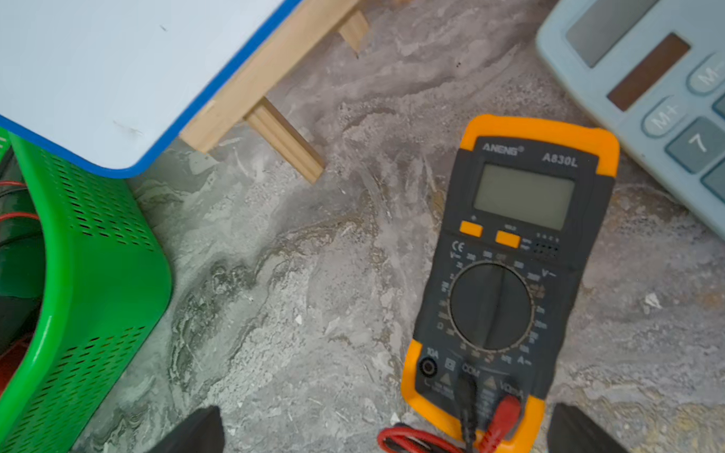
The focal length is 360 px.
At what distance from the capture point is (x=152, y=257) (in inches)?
12.07

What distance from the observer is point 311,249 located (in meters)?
0.253

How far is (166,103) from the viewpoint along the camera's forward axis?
196mm

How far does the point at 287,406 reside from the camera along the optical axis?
247 millimetres

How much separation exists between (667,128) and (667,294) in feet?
0.228

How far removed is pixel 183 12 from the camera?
168 mm

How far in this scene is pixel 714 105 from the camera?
13.5cm

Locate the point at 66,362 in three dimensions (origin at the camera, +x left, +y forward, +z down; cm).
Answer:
(20.1, 25.8, 8.7)

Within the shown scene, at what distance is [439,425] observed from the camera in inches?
6.46

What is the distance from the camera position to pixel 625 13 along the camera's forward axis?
146 millimetres

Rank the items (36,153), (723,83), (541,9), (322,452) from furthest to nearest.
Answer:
(36,153) > (322,452) > (541,9) > (723,83)

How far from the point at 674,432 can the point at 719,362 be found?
34mm

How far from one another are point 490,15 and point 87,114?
9.03 inches

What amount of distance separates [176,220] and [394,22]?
9.55 inches

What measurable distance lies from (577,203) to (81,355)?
1.071 ft

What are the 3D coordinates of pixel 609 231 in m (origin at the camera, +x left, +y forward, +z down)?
(-0.123, 0.166, 0.002)

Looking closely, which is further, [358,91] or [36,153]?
[36,153]

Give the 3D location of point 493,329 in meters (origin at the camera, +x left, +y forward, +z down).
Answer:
(-0.059, 0.156, 0.043)

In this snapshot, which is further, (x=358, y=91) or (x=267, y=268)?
(x=267, y=268)

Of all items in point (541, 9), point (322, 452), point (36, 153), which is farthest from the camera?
point (36, 153)

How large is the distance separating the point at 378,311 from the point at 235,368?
126 millimetres

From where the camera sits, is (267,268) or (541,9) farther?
(267,268)

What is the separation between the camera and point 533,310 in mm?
149
